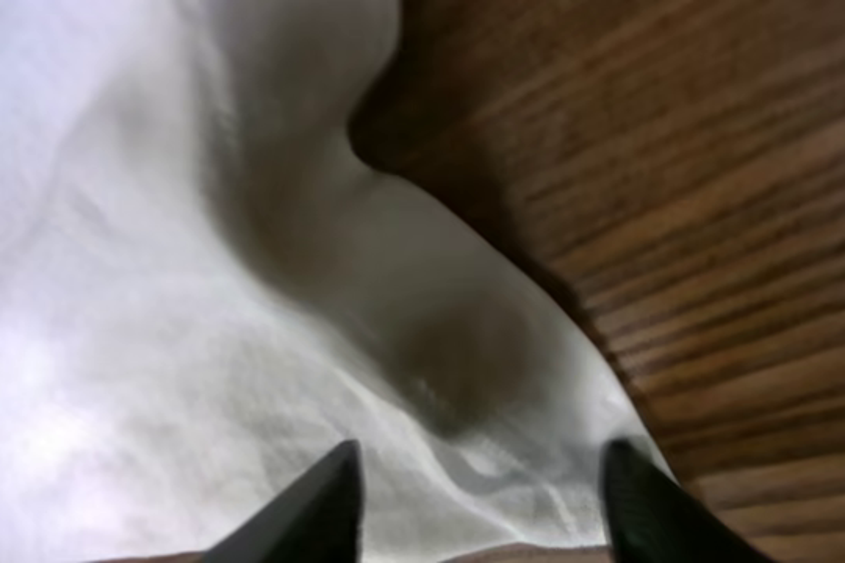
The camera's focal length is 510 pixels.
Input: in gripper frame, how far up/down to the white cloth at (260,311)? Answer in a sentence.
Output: It's 0.9 inches up.
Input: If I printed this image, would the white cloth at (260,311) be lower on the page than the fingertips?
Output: No.
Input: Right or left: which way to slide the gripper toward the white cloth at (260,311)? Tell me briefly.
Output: My answer: left.
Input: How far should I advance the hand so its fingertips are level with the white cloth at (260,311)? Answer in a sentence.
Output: It's 0.7 inches.
